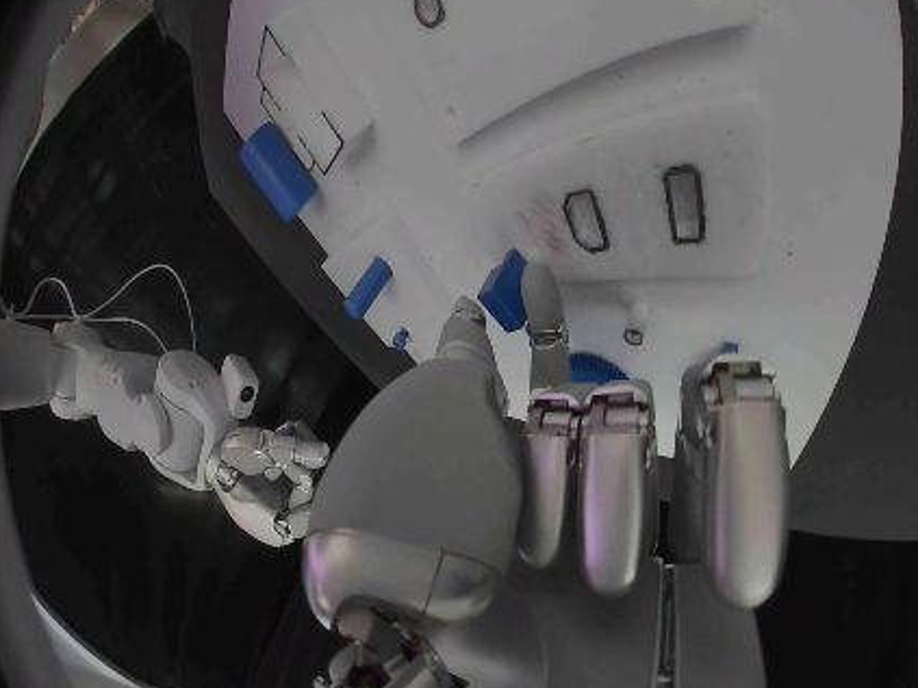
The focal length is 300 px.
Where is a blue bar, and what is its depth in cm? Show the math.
Location: (380, 272)
Endpoints: (350, 316), (386, 262)
Size in pixels = √((386 - 350)² + (316 - 262)²) = 65 px
True size ≈ 3.8 cm
Depth = focal length × true size / size in pixels = 300 × 3.8 / 65 = 17.5 cm
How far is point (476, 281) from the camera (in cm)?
18.4
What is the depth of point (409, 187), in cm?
14.9
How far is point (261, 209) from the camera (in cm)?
28.8
